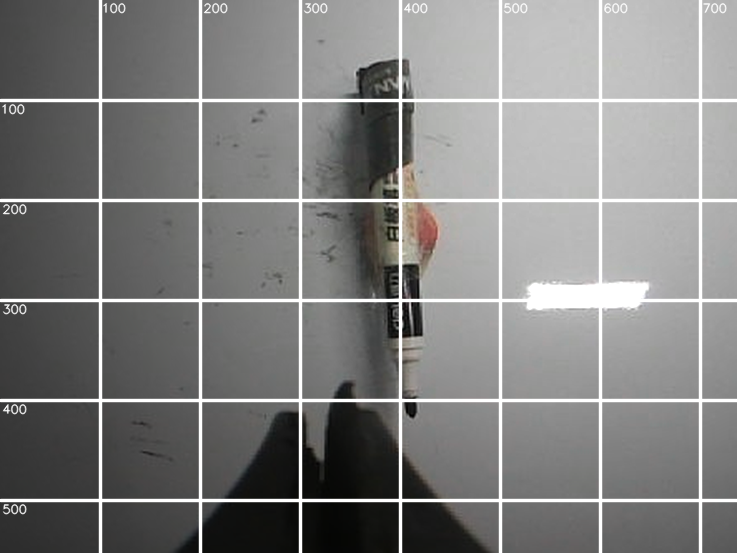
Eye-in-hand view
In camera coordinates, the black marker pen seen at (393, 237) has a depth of thirty-one centimetres.
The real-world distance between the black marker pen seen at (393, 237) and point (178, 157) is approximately ten centimetres.
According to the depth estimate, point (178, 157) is thirty-three centimetres from the camera.
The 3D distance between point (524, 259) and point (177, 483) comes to seventeen centimetres.
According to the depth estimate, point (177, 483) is thirty-two centimetres from the camera.
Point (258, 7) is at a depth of thirty-four centimetres.
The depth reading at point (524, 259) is thirty-four centimetres.
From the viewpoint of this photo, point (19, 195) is thirty-three centimetres away.
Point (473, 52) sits thirty-five centimetres from the camera.
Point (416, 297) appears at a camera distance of thirty-one centimetres.
